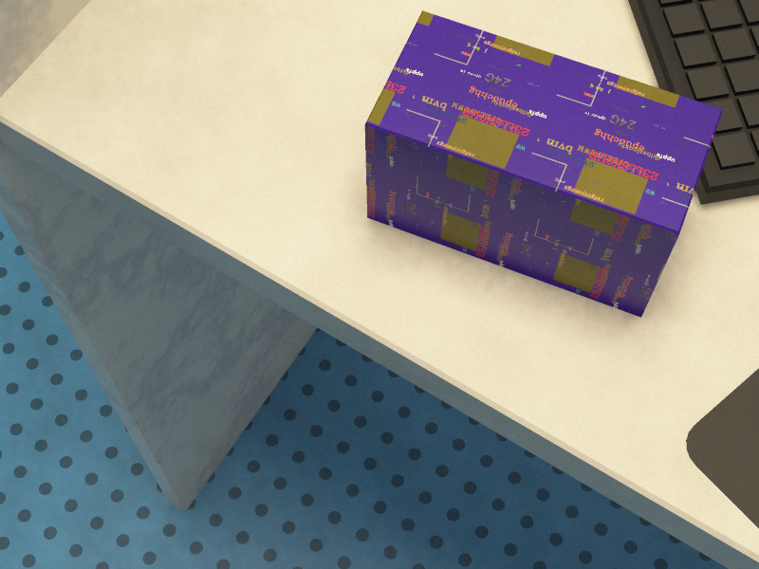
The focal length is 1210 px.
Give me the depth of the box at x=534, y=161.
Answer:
47.9 cm
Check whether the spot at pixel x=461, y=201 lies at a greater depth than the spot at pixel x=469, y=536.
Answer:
no
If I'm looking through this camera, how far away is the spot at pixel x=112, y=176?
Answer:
56.8 cm
